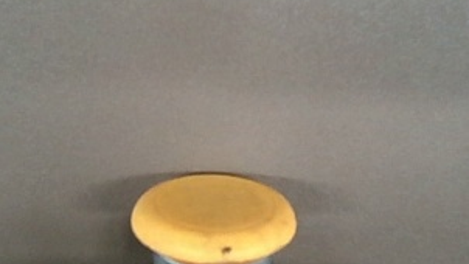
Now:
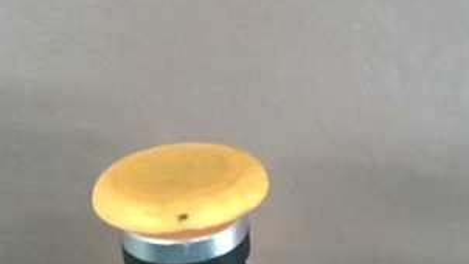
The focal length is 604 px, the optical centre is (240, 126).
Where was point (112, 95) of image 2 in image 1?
out of view
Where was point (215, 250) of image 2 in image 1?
moved
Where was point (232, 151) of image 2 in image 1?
moved
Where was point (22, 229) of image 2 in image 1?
out of view
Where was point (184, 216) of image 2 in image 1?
moved
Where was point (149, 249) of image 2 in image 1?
moved
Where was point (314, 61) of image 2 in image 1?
out of view
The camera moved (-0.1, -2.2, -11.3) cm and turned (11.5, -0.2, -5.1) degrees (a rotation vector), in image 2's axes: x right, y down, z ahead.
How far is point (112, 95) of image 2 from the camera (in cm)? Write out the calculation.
In image 1: out of view, so can't triangulate
Depth by eye ~ 26.0 cm
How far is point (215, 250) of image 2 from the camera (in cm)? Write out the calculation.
In image 1: it moved, so can't triangulate
Depth by eye ~ 12.7 cm
